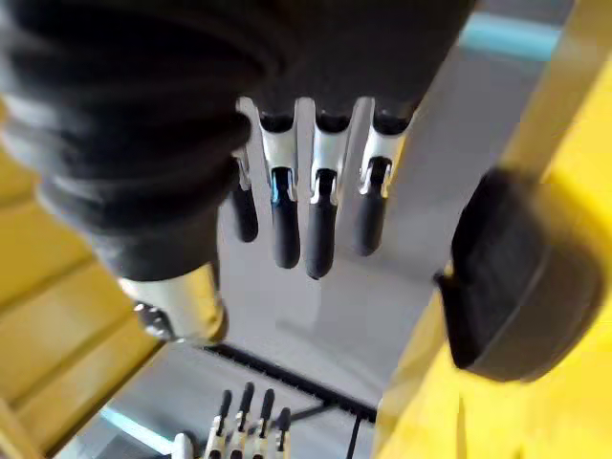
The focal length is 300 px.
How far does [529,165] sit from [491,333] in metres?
0.211

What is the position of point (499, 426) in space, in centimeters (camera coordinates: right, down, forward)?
(15.6, 13.7, 22.6)

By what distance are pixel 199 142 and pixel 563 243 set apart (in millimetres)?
227

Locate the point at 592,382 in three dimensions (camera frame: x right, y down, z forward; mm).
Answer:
(155, 71, 153)

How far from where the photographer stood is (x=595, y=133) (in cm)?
21.8

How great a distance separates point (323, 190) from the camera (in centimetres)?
16.1

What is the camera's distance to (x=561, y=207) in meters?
0.215

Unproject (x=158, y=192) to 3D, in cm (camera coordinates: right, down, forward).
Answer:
(-2.9, -1.1, 6.6)

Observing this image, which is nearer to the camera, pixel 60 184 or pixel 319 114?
pixel 60 184

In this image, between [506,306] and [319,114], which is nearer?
[319,114]

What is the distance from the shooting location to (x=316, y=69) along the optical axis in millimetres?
74

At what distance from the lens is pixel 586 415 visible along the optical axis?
0.150 m

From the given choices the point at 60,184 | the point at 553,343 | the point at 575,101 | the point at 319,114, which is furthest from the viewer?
the point at 575,101

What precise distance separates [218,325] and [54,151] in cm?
10.0

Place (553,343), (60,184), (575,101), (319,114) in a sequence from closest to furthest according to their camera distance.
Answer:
(60,184) < (319,114) < (553,343) < (575,101)

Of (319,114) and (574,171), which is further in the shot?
(574,171)

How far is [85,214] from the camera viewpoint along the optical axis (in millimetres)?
65

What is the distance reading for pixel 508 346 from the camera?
0.686 ft

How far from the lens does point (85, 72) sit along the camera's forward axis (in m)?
0.046

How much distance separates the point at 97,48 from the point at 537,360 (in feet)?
0.877

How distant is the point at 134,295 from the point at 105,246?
0.033 m

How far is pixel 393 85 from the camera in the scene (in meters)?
0.082

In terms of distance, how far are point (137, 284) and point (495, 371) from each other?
0.827 ft
